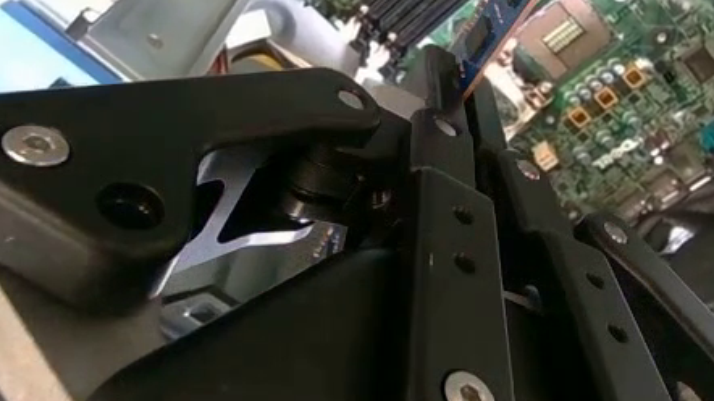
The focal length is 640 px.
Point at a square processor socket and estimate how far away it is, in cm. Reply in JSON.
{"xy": [569, 33], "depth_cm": 34.0}
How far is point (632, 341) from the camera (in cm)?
8.1
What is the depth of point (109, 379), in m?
0.060
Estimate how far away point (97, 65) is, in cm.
18.3
